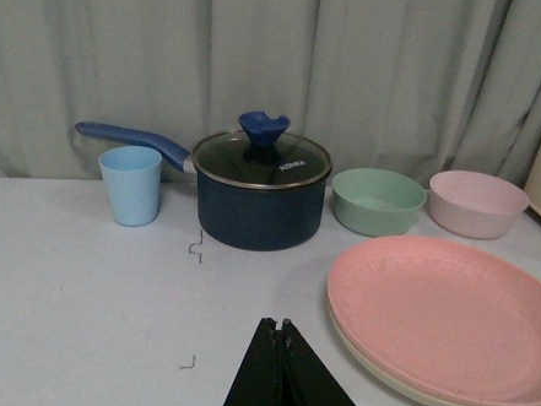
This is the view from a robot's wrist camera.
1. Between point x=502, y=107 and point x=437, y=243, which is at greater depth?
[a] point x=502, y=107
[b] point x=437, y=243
a
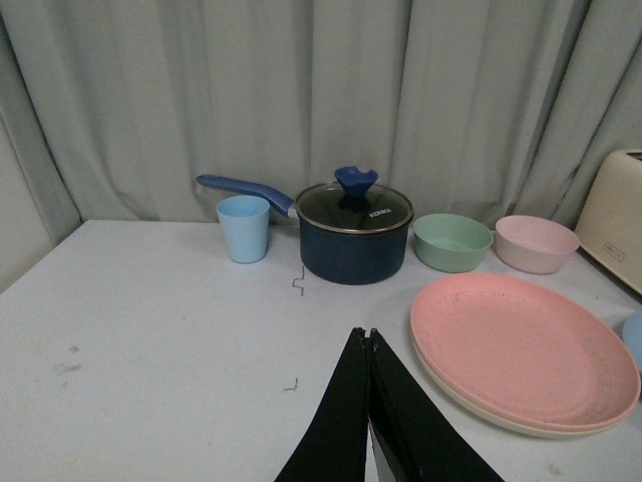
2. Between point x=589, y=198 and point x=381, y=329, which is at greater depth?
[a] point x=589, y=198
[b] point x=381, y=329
a
